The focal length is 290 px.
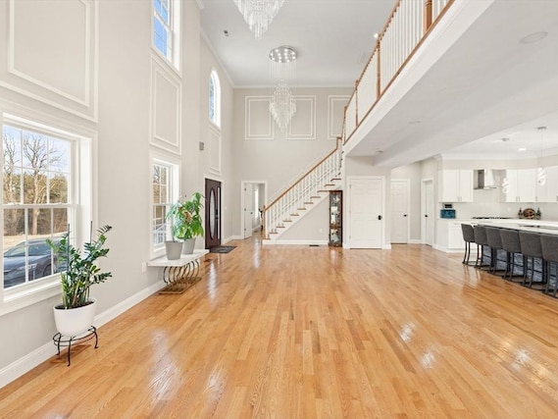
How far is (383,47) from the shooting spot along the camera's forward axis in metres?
4.18

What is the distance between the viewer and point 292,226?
29.7ft

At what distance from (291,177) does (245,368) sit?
8.52 meters

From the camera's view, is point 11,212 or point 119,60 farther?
point 119,60

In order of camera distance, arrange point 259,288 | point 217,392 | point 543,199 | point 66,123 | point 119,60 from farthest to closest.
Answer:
point 543,199, point 259,288, point 119,60, point 66,123, point 217,392

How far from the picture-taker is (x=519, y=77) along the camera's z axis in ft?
8.90

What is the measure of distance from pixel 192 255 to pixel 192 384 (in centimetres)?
280

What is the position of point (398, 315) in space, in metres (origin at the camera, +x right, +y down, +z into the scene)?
(1.42, 1.25, 3.36)

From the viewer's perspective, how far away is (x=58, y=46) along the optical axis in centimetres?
263

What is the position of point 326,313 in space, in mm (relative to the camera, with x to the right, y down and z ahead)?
(573, 1255, 3466)

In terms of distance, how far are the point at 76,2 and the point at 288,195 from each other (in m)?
6.86

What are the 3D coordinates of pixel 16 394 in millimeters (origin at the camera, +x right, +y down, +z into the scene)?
(-1814, 1282, 2064)

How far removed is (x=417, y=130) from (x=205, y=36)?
5.91 m

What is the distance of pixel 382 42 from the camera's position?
425cm

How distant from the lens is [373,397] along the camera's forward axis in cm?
194

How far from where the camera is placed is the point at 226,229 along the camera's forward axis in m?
9.74

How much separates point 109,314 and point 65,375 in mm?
1072

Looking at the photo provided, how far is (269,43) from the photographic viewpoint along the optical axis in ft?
25.5

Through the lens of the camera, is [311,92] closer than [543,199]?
No

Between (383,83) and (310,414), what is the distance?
13.4ft

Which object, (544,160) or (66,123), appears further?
(544,160)

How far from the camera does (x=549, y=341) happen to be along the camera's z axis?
2.68 metres

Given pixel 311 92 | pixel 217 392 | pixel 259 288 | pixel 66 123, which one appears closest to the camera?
pixel 217 392
